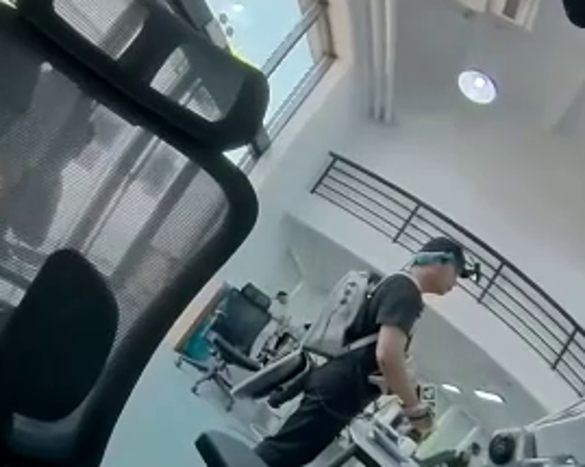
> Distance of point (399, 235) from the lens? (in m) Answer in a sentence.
The camera is 5.48 m from point (399, 235).
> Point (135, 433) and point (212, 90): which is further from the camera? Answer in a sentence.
Point (135, 433) is deeper.
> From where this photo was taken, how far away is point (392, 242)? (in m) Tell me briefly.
About 5.42 m.
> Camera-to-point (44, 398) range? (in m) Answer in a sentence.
The depth is 0.30 m.
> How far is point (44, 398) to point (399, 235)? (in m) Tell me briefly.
Estimated: 5.54 m.
